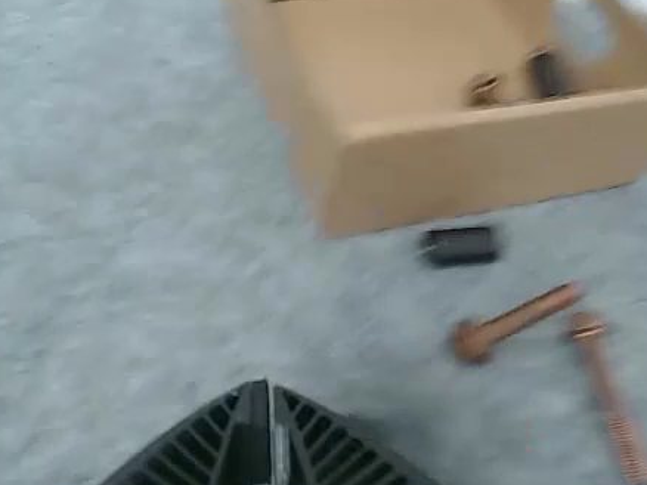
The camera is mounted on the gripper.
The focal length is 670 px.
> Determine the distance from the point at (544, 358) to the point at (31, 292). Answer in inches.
~8.7 inches.
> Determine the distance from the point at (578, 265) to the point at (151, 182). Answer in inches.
~8.3 inches.
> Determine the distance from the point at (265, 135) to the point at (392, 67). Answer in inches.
~3.8 inches.
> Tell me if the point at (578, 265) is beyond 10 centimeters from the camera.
Yep.
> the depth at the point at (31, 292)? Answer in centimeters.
~27.2 centimeters.
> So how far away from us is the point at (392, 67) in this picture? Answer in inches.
~15.7 inches.
